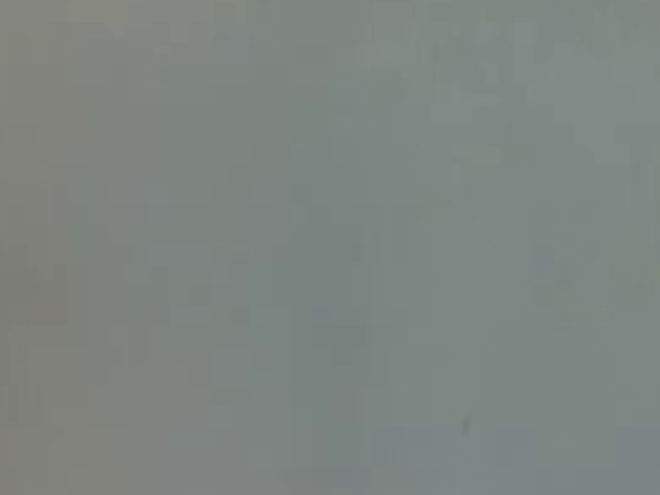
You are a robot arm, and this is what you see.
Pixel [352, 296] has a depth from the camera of 48.6 centimetres.
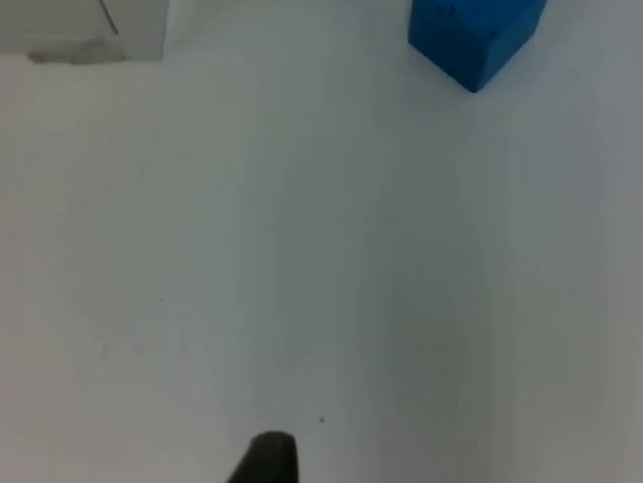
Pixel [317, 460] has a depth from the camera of 36.7 centimetres.
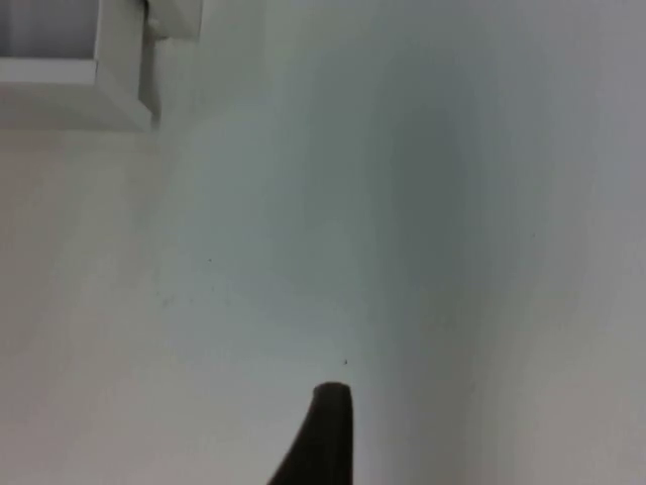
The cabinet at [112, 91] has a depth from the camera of 31.4 centimetres.
